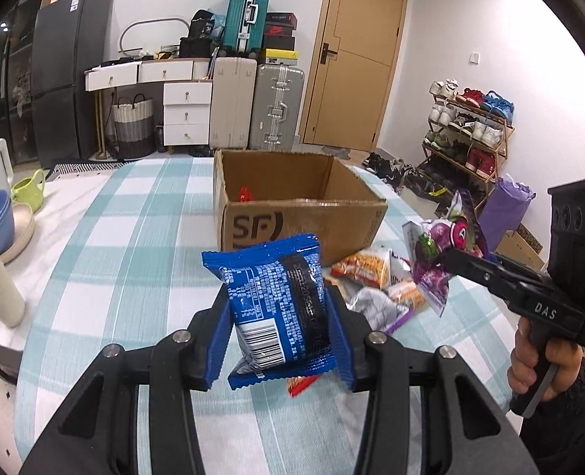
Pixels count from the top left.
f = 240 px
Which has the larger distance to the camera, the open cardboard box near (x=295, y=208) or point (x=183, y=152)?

point (x=183, y=152)

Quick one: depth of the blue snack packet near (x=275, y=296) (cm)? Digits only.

11.2

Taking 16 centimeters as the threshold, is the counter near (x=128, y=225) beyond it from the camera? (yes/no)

Yes.

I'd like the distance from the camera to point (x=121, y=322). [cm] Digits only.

23.8

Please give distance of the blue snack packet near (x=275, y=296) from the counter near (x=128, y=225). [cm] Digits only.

40.9

